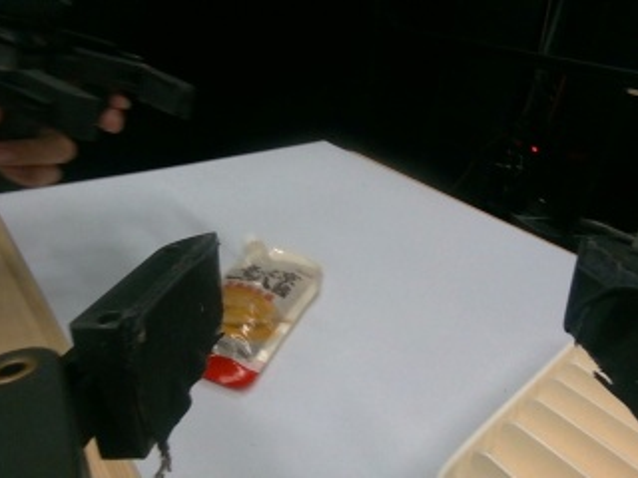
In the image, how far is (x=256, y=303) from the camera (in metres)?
0.36

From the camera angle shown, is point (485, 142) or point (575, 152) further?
point (575, 152)

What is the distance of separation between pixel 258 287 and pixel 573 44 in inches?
71.32

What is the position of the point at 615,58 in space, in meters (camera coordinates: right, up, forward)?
(1.116, 0.681, 1.544)

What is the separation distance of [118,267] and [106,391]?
38.3 centimetres

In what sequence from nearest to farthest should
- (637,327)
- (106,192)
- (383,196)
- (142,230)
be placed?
1. (637,327)
2. (142,230)
3. (106,192)
4. (383,196)

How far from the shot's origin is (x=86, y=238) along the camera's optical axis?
0.46 metres

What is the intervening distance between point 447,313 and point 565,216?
190.0 centimetres

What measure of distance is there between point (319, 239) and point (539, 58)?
41.00 inches

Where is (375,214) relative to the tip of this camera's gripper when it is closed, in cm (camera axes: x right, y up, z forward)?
(5.8, 3.9, 45.4)

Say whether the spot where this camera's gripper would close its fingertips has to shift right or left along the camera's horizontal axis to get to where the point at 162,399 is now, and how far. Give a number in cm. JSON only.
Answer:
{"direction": "left", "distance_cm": 4.4}

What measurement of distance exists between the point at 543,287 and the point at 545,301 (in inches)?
1.02

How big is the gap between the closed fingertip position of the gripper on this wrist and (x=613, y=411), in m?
0.21

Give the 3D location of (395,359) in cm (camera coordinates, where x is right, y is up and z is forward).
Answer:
(6.1, -9.6, 34.1)

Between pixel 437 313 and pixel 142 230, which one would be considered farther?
pixel 142 230

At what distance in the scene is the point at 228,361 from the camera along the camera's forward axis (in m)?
0.31

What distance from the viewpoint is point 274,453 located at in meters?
0.27

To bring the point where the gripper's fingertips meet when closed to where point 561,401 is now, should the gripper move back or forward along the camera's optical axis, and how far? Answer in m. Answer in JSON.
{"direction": "forward", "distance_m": 0.130}

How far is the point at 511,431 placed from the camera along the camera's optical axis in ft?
0.72

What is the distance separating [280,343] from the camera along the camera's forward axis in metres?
0.35

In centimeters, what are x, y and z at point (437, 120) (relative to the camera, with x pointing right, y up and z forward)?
(46.2, 46.1, 165.2)

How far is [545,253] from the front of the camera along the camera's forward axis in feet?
1.67

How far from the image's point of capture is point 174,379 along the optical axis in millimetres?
80

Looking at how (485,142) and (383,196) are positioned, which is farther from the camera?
(485,142)

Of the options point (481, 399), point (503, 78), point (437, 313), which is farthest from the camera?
point (503, 78)

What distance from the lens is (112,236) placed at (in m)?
0.47

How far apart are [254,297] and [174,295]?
288 mm
